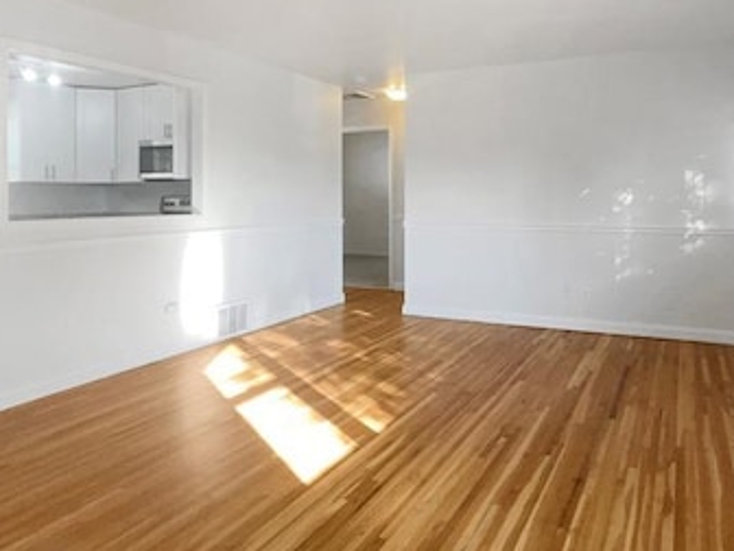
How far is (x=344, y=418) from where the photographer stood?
3.32 metres

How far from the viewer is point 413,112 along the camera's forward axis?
5840mm

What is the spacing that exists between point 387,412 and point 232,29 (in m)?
3.06

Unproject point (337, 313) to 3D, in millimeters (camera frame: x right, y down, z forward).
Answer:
(-275, 368, 6309)

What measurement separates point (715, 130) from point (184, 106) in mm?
4566

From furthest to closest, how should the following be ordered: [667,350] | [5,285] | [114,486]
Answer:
[667,350] → [5,285] → [114,486]

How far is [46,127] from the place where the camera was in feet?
18.9

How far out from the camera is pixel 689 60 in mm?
4417

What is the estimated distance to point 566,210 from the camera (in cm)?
518

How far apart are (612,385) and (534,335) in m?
1.41

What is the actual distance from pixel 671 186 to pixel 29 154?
6.10 metres

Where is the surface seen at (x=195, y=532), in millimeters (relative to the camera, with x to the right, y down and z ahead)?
(-617, 932, 2304)

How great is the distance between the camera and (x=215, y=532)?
2297mm

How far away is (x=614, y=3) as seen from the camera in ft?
11.1

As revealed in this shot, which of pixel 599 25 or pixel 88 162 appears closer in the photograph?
pixel 599 25

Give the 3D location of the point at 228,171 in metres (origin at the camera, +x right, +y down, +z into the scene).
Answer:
(-1.22, -0.98, 5.11)

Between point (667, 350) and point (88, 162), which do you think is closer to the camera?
point (667, 350)

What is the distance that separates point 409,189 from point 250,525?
427 cm

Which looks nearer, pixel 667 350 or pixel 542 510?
pixel 542 510

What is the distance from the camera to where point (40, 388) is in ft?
12.6

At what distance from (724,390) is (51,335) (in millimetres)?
4358

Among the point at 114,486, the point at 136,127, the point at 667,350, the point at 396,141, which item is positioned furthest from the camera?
the point at 396,141

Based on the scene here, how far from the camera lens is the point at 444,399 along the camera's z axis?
3.57 m
